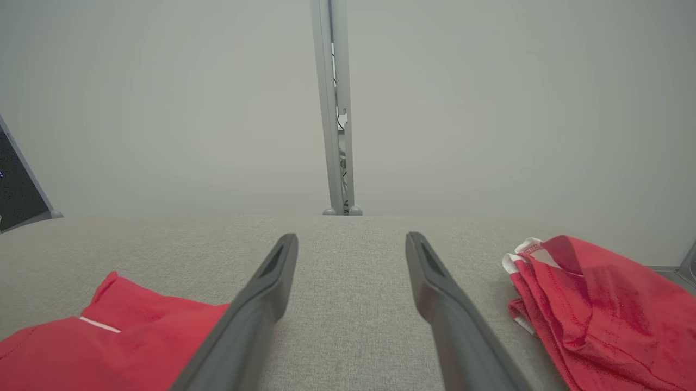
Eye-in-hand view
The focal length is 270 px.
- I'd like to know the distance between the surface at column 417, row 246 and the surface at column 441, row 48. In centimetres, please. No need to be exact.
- It comes to 63 centimetres.
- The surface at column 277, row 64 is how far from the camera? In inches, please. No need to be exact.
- 24 inches, roughly.
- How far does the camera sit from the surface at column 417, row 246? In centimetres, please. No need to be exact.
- Close to 10 centimetres.
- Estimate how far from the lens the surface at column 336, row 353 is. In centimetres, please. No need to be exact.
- Roughly 22 centimetres.
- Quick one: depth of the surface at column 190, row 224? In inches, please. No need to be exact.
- It's 18 inches away.
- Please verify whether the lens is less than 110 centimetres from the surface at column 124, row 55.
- yes
